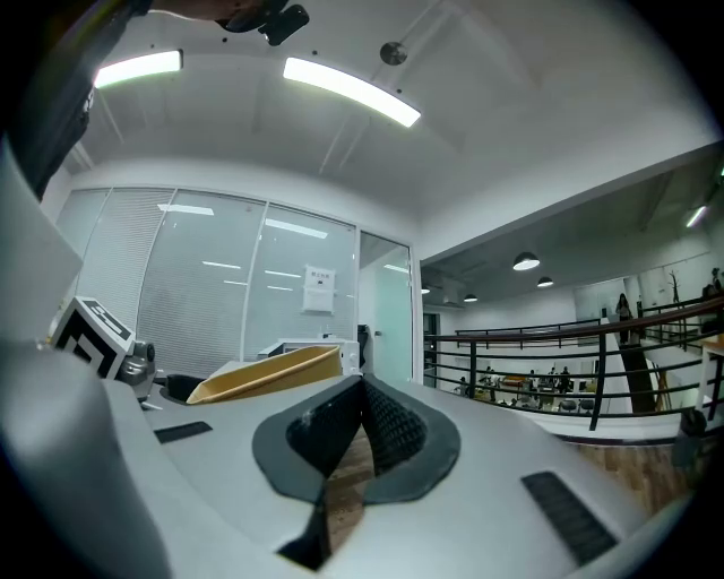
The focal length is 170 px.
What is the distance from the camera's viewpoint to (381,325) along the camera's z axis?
2837 mm

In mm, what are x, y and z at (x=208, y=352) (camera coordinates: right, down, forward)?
(-1337, 528, 1140)

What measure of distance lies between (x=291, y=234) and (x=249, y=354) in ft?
4.059

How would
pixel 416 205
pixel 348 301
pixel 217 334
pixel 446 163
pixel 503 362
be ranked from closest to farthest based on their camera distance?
pixel 217 334
pixel 348 301
pixel 446 163
pixel 416 205
pixel 503 362

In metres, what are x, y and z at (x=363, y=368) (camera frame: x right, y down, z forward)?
(0.006, 1.448, 3.072)

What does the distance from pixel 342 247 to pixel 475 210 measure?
1670 millimetres

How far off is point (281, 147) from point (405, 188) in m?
2.070

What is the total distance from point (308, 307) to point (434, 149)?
2.782 metres

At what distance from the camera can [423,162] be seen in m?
2.255

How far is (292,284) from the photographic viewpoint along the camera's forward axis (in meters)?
1.602

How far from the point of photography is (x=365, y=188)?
228.0 cm

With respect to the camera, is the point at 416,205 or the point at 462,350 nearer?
the point at 416,205

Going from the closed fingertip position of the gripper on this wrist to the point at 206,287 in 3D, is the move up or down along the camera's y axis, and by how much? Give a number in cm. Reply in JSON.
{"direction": "up", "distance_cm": 8.4}

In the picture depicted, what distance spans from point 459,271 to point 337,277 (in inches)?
190.86

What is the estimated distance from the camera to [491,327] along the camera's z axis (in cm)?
503.6

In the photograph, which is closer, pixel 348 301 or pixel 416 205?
pixel 348 301

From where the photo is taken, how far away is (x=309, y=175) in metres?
1.884

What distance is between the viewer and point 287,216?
1688 millimetres

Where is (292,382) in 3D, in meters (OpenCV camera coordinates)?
(-0.064, 0.083, 0.138)

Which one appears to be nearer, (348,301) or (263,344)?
(263,344)

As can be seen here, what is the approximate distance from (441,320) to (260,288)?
6.697 m

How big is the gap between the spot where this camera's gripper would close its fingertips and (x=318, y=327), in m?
1.637

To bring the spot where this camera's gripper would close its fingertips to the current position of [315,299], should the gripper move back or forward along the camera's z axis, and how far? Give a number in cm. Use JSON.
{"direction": "forward", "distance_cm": 157.5}

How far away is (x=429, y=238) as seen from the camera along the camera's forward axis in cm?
240.7

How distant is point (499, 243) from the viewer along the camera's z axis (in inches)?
136.78

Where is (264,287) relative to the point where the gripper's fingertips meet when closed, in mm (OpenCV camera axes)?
(-917, -86, 1363)

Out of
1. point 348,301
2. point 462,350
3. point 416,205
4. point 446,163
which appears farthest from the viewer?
point 462,350
